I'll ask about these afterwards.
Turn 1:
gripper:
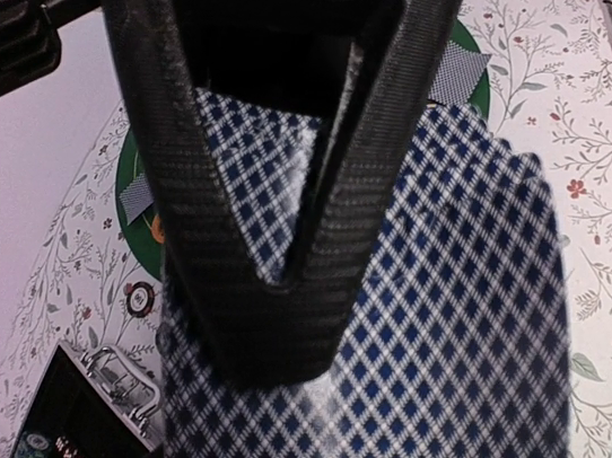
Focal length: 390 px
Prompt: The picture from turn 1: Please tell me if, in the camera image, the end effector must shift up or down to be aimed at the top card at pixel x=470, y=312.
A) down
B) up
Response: B) up

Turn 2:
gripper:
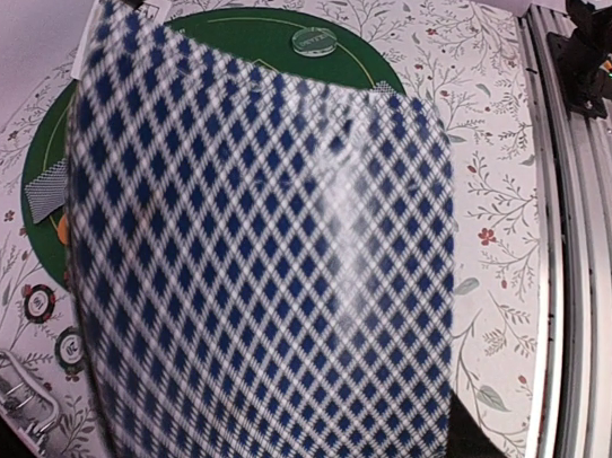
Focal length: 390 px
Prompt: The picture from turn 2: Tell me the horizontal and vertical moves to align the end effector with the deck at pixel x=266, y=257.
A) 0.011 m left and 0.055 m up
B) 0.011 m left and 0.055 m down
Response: A) 0.011 m left and 0.055 m up

